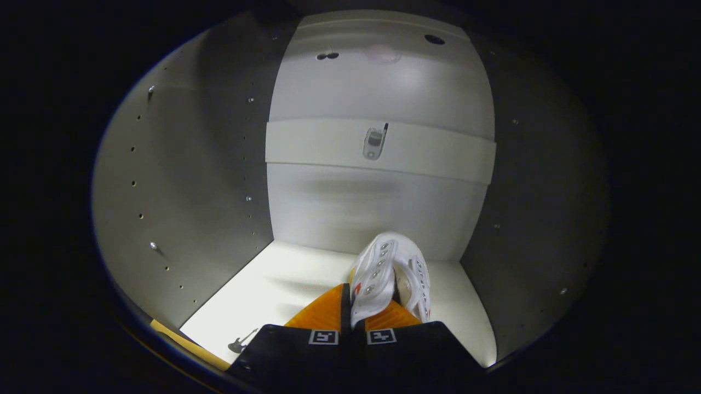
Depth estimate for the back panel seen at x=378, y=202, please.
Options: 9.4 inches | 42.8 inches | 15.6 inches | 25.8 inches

9.4 inches

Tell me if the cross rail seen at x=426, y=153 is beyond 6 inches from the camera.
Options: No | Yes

Yes

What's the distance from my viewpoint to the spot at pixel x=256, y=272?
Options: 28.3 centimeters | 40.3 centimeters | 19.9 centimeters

19.9 centimeters

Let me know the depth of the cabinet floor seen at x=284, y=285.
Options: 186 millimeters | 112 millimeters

186 millimeters

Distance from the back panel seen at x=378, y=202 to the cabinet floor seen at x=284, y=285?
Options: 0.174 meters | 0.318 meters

0.174 meters

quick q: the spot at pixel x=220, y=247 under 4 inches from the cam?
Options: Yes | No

No

